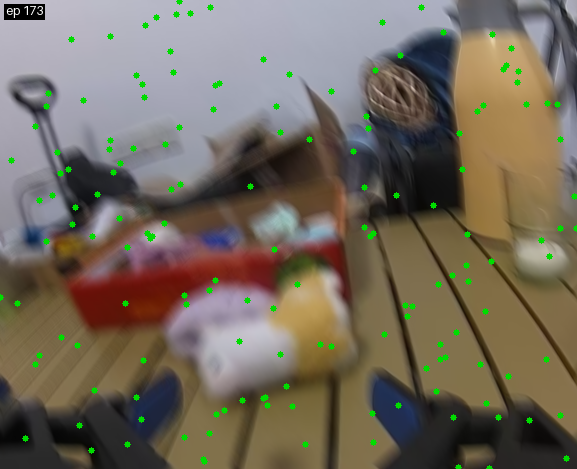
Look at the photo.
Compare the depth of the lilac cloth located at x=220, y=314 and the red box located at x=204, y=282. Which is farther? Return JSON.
{"estimate": "red box"}
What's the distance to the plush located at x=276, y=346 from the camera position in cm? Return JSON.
{"estimate_cm": 24.2}
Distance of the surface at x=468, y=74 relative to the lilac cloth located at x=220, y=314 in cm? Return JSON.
{"estimate_cm": 37.3}
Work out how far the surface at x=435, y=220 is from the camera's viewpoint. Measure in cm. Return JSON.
{"estimate_cm": 50.8}
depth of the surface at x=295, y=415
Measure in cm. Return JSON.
{"estimate_cm": 23.2}
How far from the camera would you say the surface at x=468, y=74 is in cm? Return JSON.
{"estimate_cm": 36.8}
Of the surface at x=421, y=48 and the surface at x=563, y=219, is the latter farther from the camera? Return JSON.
{"estimate": false}
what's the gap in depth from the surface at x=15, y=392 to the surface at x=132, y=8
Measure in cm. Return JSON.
{"estimate_cm": 66.6}
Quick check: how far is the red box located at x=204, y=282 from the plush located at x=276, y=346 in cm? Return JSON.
{"estimate_cm": 14.0}
